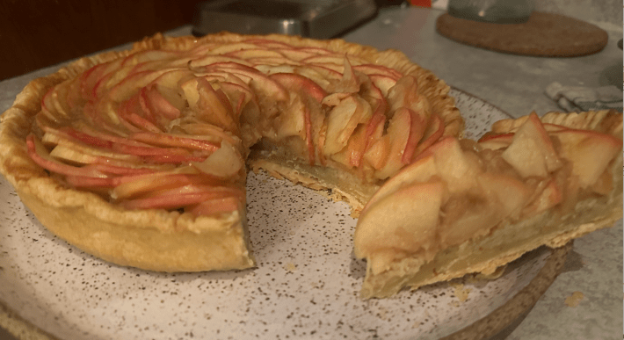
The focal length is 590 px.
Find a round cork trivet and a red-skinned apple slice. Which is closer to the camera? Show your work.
Round cork trivet: at (527, 34), depth ≈ 62.5 cm
Red-skinned apple slice: at (175, 200), depth ≈ 29.8 cm
Comparison: 29.8 < 62.5
Closer: red-skinned apple slice
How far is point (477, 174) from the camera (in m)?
0.272
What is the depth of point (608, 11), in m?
0.760
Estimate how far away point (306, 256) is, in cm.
31.8
